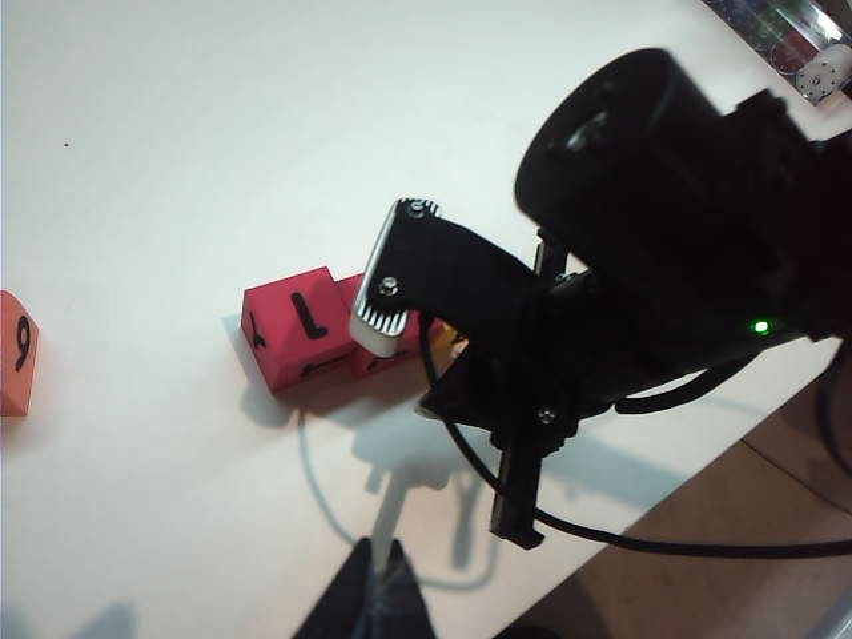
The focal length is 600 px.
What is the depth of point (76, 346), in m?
0.347
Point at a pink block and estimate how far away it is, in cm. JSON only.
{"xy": [294, 316], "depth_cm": 32.2}
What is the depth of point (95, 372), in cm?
34.4
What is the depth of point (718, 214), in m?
0.174
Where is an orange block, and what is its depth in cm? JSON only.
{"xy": [19, 333], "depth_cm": 31.4}
